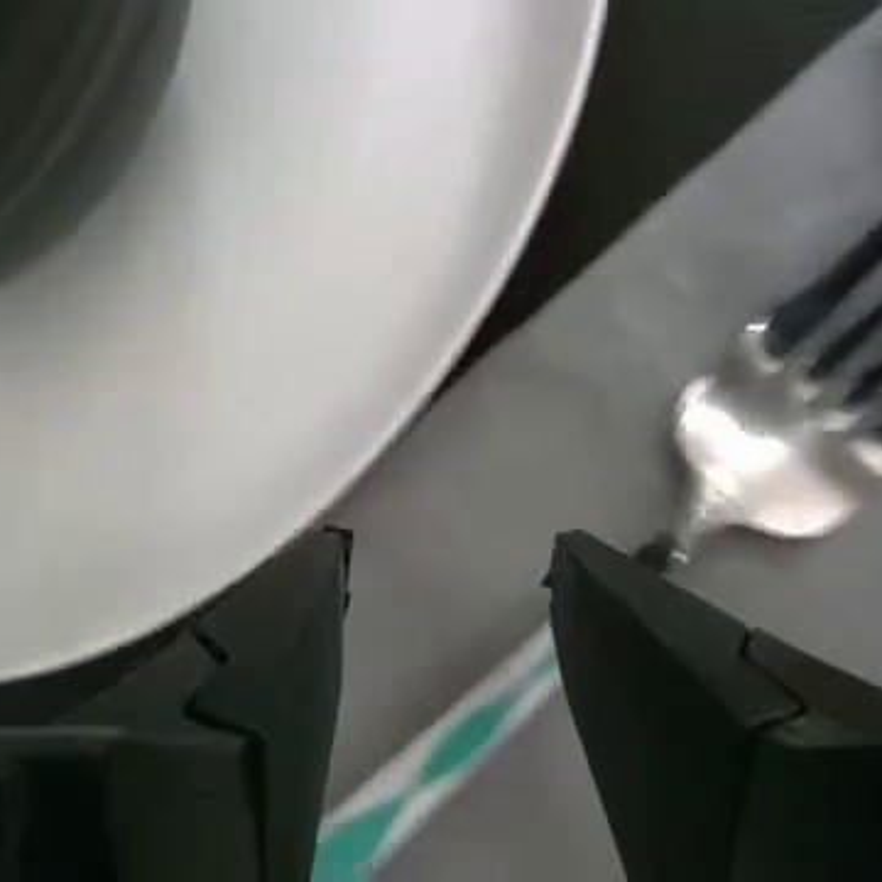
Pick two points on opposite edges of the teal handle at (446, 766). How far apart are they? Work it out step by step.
Actual span ≈ 1.1 cm
Edge pixels: (417, 738), (464, 784)
Span in pixels = √((464 − 417)² + (784 − 738)²) = 66 px
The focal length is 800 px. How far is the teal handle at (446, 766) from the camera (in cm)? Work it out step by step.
Depth = focal length × actual span / span in pixels = 800 × 1.1 / 66 = 13.3 cm
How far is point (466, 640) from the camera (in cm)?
13.8
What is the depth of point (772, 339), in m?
0.12
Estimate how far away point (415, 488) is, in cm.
14.4
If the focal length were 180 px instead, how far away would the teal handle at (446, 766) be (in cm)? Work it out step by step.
Depth = focal length × actual span / span in pixels = 180 × 1.1 / 66 = 3.0 cm
